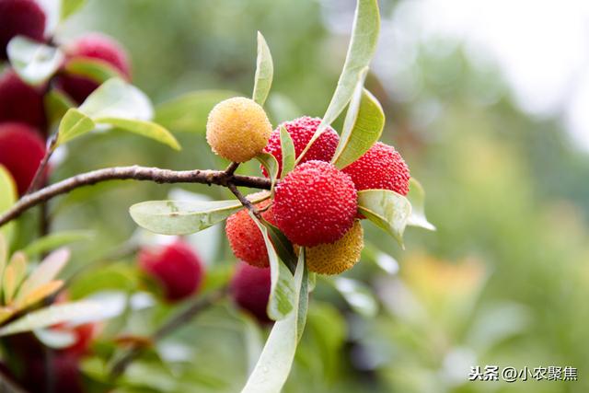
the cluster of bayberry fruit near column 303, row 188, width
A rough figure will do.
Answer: 6 centimetres.
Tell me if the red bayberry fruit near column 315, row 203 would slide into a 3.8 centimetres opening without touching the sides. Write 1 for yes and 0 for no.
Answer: 1
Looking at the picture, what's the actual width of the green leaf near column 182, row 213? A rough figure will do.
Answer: 1 centimetre.
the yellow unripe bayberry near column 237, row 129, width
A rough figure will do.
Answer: 2 centimetres.
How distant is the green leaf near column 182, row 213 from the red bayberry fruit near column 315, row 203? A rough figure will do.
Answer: 4 centimetres.
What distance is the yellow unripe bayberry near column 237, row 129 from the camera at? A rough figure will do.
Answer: 29 centimetres.
